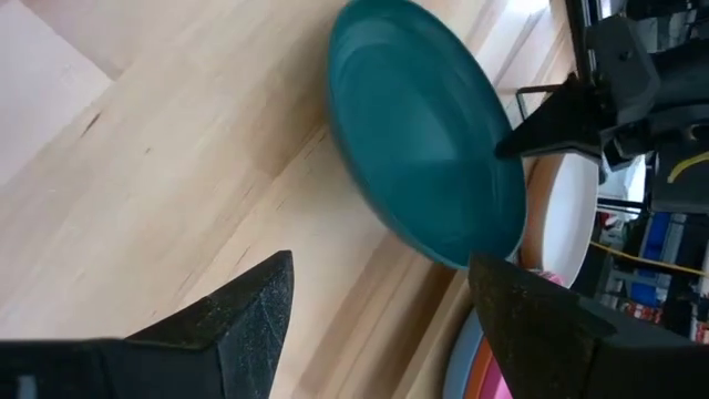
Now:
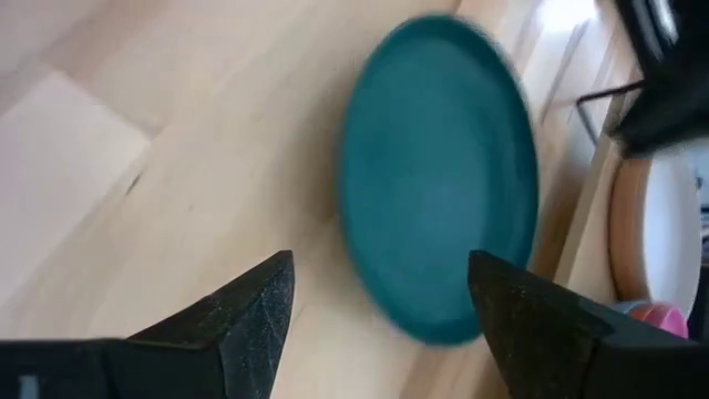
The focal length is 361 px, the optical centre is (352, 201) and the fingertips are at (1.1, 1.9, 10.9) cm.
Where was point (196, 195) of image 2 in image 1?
[155, 138]
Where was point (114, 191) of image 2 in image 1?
[73, 125]
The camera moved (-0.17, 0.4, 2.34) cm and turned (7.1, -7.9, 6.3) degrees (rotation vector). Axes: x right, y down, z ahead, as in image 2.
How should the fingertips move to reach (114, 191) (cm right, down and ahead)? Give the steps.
In image 1: (73, 125)
Lens distortion: small
Corrected for the turn = (73, 125) rotated by (-7.1, 7.9, -6.3) degrees = (145, 201)
Shift in x = 145 - 114 = 31 px
Pixels from centre = 145 - 352 = -207 px
Depth = (focal length * move right - pixels from centre * move ahead) / shift = (361 * (-0.17) - (-207) * 2.34) / 31 = (-61.37 - (-484.38)) / 31 = 423.01 / 31 = 13.6 cm
Right of the camera = (x - centre x) * depth / focal length = (114 - 352) * 13.6 / 361 = -9.0 cm
Down from the camera = (y - centre y) * depth / focal length = (191 - 201) * 13.6 / 361 = -0.4 cm
Offset = (right, down, depth) - fingertips = (-9.0, -0.4, 13.6) - (1.1, 1.9, 10.9) = (-10.1, -2.3, 2.7) cm
Would closing now pinch that exact spot? no
